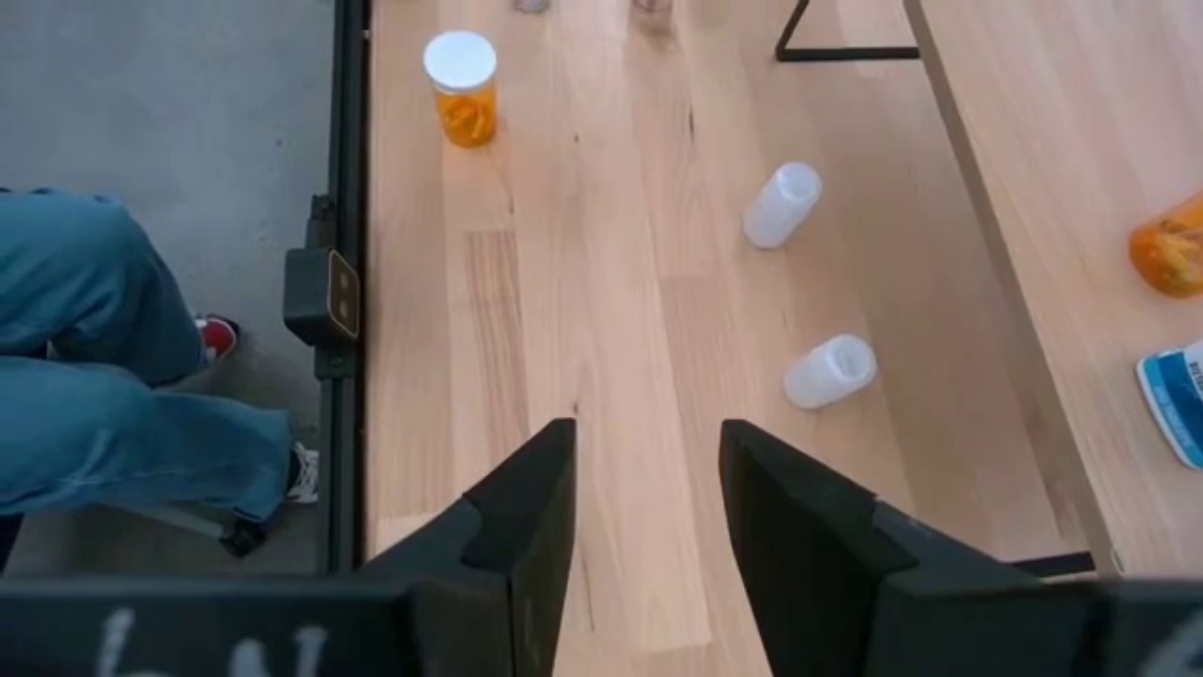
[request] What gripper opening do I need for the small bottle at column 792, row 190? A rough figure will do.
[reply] 0.03 m
